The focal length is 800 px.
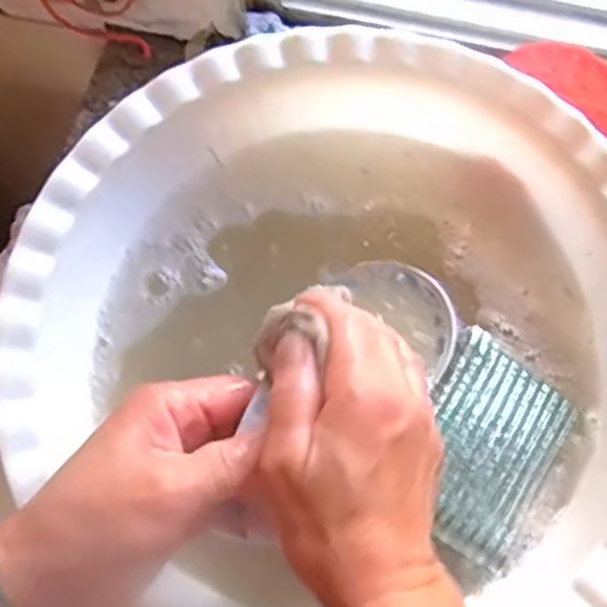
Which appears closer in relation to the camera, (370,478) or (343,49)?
(370,478)

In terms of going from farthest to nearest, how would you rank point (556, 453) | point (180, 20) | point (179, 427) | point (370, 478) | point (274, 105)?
point (180, 20)
point (274, 105)
point (556, 453)
point (179, 427)
point (370, 478)

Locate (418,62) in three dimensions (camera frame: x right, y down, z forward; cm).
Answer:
(7.2, -15.1, 49.8)

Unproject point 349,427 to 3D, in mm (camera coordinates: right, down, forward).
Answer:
(18, 48, 308)

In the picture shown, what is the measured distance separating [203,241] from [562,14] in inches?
13.81

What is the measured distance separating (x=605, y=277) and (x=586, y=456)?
0.361 ft

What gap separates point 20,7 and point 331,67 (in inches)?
12.46

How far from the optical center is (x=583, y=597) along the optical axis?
0.39 metres

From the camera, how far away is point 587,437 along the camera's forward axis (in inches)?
18.62

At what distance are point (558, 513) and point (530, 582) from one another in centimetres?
5.1

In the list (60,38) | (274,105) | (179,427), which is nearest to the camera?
(179,427)

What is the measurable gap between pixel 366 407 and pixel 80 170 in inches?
10.01

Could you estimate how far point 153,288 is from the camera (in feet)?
1.70

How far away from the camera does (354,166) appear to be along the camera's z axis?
54.5cm

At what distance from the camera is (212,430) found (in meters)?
0.35

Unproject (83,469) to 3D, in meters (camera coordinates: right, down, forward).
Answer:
(-0.084, 0.064, 0.318)

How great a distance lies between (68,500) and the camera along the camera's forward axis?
309mm

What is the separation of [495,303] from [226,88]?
216mm

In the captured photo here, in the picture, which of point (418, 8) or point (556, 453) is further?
point (418, 8)

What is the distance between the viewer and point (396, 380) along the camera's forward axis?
1.054 feet

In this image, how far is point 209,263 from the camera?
523mm

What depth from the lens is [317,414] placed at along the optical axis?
318 millimetres

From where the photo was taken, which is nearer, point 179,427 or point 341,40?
point 179,427
